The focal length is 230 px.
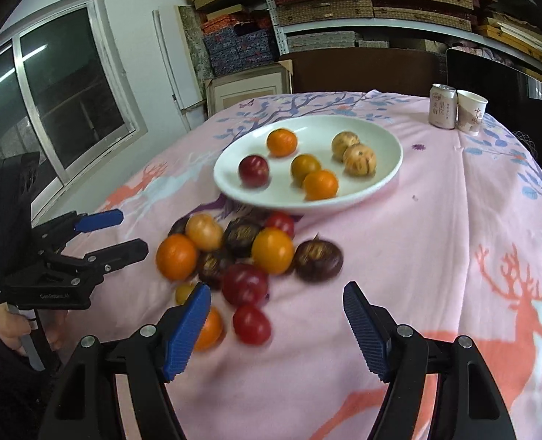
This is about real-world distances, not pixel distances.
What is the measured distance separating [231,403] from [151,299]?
136 millimetres

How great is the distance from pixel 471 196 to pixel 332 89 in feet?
3.700

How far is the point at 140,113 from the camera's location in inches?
44.42

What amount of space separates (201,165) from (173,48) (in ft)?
4.542

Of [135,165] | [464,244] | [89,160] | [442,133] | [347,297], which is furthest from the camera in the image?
[135,165]

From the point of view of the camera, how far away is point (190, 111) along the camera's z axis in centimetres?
142.6

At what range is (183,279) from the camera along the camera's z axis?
20.7cm

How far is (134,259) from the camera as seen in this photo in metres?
0.150

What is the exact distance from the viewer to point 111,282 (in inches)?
9.03

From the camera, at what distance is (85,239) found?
1.035 ft

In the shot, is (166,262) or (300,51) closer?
(166,262)

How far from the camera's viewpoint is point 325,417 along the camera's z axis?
3.87 inches

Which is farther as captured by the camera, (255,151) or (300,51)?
(300,51)

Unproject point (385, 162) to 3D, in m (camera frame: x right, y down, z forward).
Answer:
(0.142, -0.073, 0.252)

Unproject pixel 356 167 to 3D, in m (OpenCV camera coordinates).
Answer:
(0.098, -0.062, 0.245)

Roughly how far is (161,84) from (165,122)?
26.6cm

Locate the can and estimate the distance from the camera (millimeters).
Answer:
(442, 106), 315 millimeters

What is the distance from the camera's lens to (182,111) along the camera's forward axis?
136.7 centimetres
